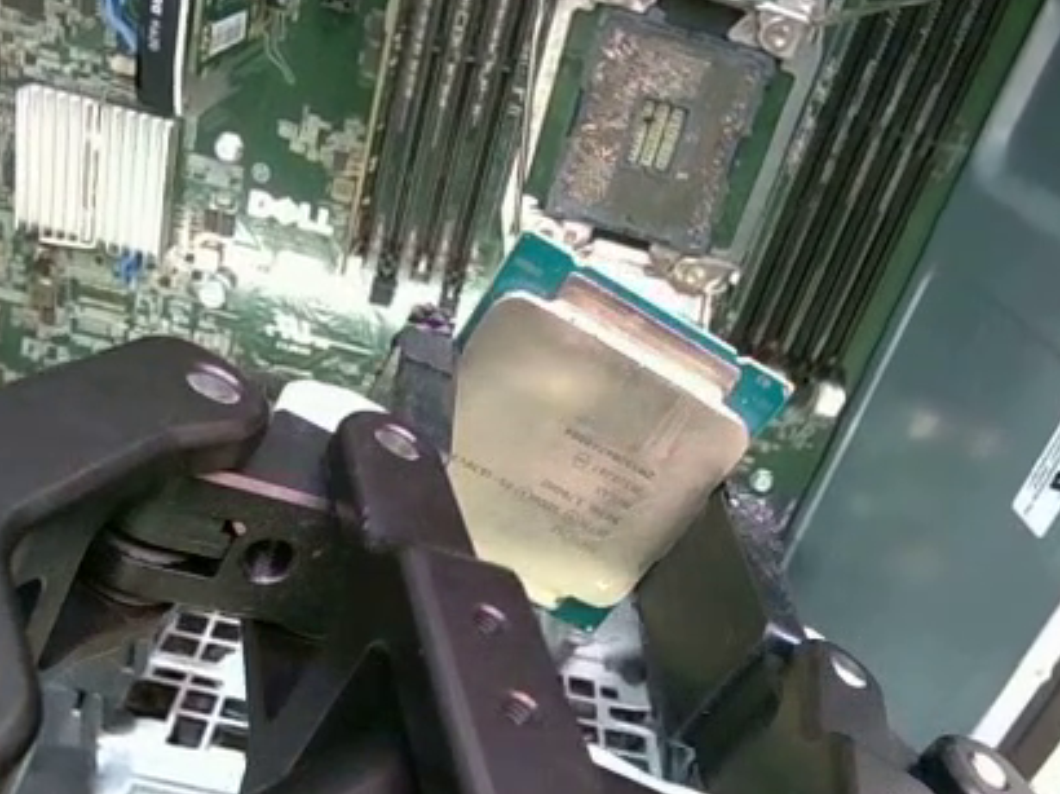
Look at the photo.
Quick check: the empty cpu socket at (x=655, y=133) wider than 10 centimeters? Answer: No
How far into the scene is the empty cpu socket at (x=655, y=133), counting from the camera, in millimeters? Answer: 297 millimeters
